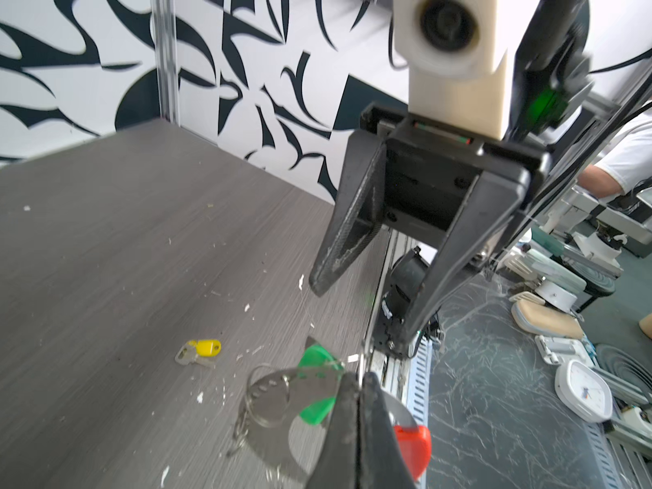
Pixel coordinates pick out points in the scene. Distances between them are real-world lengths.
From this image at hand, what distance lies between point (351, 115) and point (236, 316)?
1.680 feet

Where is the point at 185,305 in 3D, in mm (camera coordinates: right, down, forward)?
(-217, 88, 462)

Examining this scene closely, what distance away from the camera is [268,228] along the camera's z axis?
24.78 inches

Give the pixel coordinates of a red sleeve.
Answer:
(413,444)

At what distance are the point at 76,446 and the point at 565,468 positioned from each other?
2.248 ft

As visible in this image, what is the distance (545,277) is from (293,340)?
670 mm

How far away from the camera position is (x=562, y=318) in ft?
2.033

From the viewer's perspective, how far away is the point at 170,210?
1.928 feet

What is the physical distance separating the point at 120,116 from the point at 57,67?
0.492 feet

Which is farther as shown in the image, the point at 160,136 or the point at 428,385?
the point at 160,136

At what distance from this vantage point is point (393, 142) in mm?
137

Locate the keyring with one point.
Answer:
(269, 397)

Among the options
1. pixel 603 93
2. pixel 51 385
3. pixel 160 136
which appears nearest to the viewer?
pixel 51 385

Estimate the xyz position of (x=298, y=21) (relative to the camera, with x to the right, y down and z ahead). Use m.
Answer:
(-0.061, -0.474, 0.612)

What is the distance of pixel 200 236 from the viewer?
564 mm

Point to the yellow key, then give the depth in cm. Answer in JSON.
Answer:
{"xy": [199, 351], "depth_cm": 41.8}

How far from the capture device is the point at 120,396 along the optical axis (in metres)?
0.366

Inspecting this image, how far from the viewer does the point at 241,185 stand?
71.0 cm

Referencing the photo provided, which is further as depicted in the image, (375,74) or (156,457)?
(375,74)

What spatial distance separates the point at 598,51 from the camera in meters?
0.451
